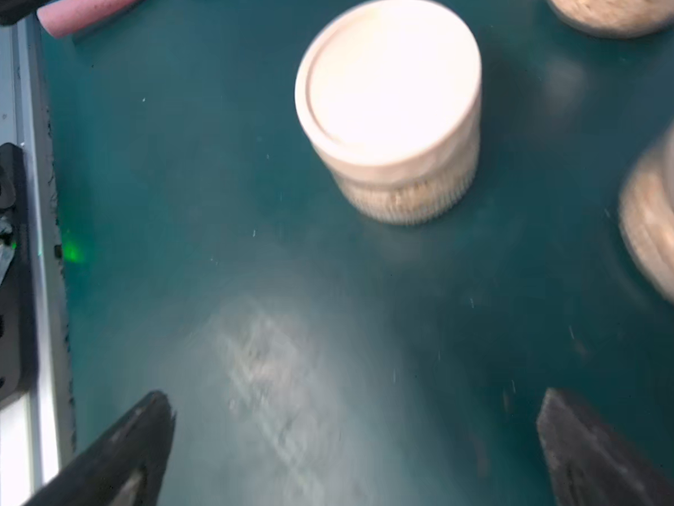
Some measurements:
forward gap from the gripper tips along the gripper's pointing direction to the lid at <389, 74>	106 mm
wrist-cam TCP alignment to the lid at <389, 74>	17 mm to the right; 59 mm up
